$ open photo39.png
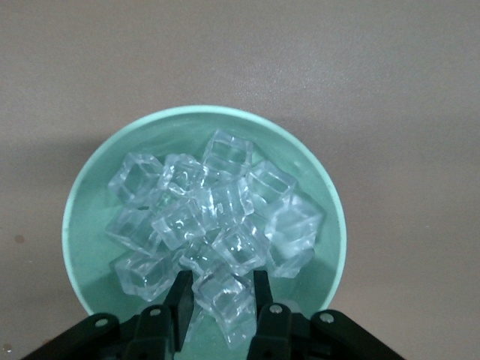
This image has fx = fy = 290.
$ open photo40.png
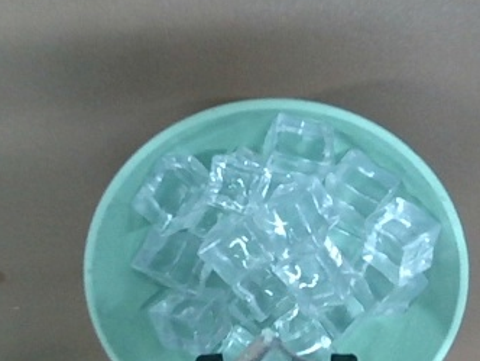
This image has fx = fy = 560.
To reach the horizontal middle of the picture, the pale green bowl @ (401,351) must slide left.
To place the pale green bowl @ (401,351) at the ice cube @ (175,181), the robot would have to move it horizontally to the left in the image.
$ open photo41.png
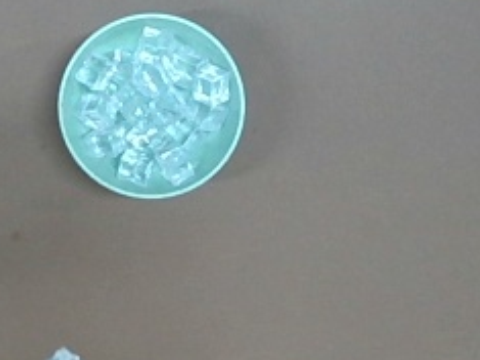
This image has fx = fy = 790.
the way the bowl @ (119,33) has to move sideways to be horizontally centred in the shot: right.
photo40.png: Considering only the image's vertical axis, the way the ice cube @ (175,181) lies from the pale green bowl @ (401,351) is up.
